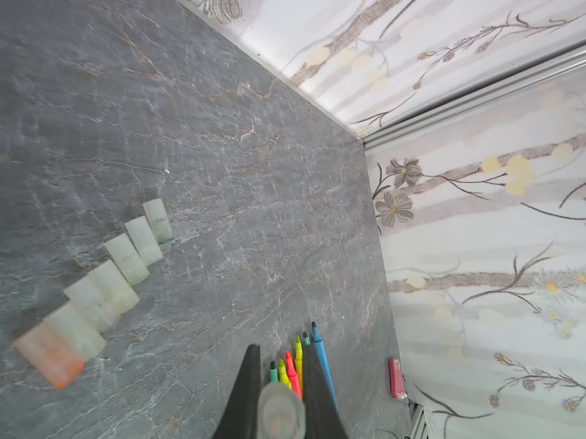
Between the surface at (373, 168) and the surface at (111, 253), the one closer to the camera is the surface at (111, 253).
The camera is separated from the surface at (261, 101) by 367 millimetres.
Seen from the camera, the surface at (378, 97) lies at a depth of 611 millimetres.
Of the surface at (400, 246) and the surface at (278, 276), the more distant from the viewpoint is the surface at (400, 246).
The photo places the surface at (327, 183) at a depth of 490 millimetres.
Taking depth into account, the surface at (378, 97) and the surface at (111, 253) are 633 millimetres apart.
